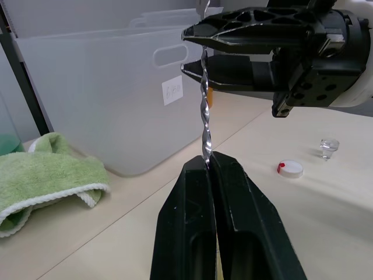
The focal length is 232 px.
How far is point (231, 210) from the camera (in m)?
0.06
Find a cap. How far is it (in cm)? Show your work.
Location: (290, 168)
Endpoints: (277, 166), (302, 171)
Apparent size = sqrt((302 - 277)**2 + (171 - 166)**2) = 25 px
Actual size ~ 3.9 cm
Depth = focal length * actual size / apparent size = 232 * 3.9 / 25 = 36.2 cm
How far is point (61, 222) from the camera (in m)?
0.33
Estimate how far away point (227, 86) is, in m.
0.17
